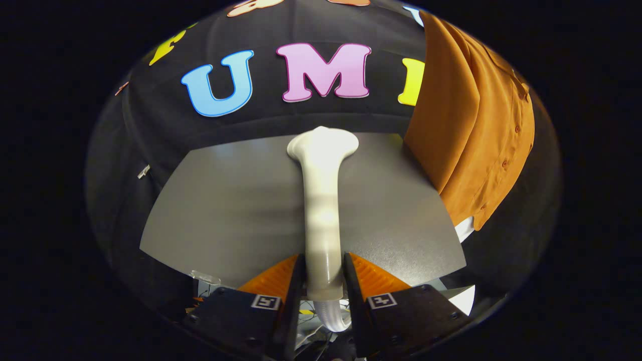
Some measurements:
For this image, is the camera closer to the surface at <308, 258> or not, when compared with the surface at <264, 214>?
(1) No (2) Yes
(2) Yes

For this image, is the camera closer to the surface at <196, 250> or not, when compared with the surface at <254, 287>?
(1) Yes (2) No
(2) No

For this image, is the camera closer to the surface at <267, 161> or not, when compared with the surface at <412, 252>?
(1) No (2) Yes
(1) No

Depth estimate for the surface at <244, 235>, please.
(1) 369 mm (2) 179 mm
(2) 179 mm

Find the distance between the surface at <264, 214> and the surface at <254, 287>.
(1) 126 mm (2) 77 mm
(1) 126 mm

